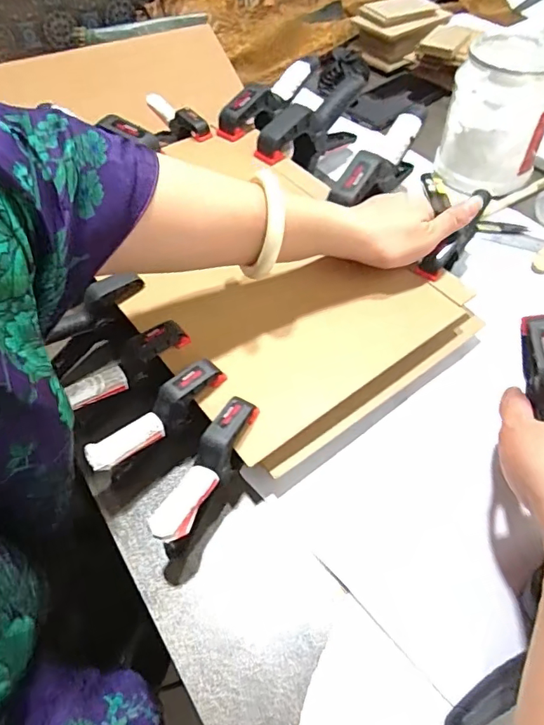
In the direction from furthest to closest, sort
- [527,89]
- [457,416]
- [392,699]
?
[527,89], [457,416], [392,699]

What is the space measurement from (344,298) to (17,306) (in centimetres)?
27.7

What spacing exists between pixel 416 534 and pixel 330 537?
63mm

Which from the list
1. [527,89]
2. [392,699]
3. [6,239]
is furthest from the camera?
[527,89]

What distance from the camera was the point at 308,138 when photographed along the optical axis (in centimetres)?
58.9

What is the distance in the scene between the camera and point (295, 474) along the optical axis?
1.283 feet

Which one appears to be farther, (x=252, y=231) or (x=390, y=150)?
(x=390, y=150)

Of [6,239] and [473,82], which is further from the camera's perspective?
[473,82]

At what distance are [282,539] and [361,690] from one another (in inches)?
4.13

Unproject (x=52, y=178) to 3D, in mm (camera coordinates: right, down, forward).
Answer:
(-124, -103, 277)

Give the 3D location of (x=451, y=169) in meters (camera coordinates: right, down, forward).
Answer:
(0.230, -0.247, 0.627)

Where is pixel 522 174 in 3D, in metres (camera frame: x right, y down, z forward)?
(0.311, -0.233, 0.609)

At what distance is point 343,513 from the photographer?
373 mm

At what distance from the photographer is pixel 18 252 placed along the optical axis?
25.9 centimetres

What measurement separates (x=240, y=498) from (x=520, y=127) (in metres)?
0.51

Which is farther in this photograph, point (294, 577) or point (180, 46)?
point (180, 46)

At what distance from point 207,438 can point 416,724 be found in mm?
214

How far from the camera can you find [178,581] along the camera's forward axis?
0.34 metres

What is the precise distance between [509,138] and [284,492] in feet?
1.58

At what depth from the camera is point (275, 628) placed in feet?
1.07

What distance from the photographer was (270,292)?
0.46 m

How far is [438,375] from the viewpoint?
0.44m

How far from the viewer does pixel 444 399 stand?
1.408ft
